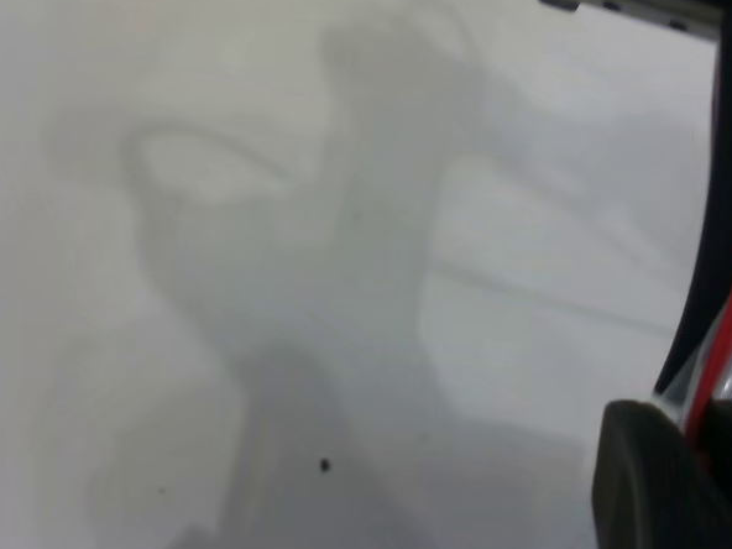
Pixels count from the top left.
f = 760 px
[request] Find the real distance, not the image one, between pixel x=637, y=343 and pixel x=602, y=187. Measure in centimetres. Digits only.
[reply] 9.2
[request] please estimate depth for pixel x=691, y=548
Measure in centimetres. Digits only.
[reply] 8.5
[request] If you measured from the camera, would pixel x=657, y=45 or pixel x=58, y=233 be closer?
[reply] pixel x=58, y=233
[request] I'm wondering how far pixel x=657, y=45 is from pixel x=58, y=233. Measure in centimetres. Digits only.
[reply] 40.7
